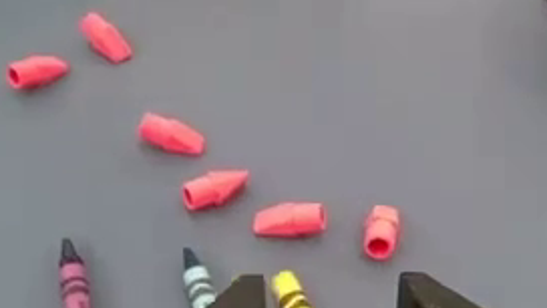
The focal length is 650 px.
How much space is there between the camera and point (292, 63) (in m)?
0.297

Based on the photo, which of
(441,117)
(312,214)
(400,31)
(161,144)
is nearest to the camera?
(312,214)

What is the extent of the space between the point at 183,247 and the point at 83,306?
0.134 ft

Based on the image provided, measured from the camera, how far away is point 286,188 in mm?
248

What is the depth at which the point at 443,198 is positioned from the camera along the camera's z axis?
24.9 cm

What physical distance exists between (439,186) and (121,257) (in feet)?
0.401

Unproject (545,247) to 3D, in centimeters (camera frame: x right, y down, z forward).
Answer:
(9.9, 3.4, 23.6)

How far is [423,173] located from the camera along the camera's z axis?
10.10 inches

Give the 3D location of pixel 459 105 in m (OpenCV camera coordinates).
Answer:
(0.080, -0.021, 0.284)

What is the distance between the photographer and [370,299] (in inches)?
8.52

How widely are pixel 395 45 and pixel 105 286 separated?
17.6 cm

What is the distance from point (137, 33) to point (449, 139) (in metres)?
0.148

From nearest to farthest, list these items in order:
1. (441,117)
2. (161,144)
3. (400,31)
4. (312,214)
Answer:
(312,214) → (161,144) → (441,117) → (400,31)

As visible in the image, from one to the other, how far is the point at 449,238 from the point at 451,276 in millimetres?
16

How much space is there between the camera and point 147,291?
21.4 centimetres

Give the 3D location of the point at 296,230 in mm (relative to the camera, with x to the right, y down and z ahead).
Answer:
(8, 27, 228)

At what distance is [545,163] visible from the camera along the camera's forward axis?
10.38 inches

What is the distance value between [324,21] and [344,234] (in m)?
0.127

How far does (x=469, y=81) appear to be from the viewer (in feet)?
0.972

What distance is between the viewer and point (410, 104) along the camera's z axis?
0.931ft

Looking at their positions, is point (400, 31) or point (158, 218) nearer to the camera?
point (158, 218)

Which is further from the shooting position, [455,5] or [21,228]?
[455,5]
